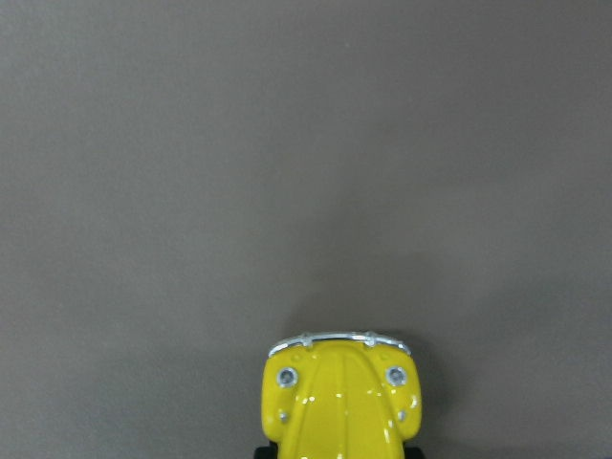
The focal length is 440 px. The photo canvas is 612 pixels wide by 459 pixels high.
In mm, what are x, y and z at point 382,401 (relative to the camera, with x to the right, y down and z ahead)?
(21, 47, 124)

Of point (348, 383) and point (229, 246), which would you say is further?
point (229, 246)

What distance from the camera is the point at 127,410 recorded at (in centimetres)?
16.1

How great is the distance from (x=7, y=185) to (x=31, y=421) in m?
0.09

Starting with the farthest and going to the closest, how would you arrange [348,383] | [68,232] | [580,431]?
[580,431] → [68,232] → [348,383]

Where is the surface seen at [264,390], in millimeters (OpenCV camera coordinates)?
(-12, 47, 131)

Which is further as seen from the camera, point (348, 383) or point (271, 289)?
point (271, 289)

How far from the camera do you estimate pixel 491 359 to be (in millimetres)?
162

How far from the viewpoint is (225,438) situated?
0.17 m

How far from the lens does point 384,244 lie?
0.495 ft

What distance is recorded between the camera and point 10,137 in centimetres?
13.9

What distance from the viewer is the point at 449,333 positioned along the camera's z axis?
0.16 metres

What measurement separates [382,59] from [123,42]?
79 millimetres

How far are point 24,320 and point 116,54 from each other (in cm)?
9.5

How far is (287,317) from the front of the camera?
156 millimetres

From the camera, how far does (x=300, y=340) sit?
0.445 feet

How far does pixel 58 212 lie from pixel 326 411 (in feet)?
0.34

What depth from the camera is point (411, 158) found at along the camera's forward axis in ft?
0.48

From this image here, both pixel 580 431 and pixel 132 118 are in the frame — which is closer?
pixel 132 118

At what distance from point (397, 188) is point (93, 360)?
0.397 feet

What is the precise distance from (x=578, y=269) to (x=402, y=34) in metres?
0.10

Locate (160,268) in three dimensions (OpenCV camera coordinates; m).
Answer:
(-0.049, 0.012, 0.150)

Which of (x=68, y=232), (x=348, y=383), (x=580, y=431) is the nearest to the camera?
(x=348, y=383)
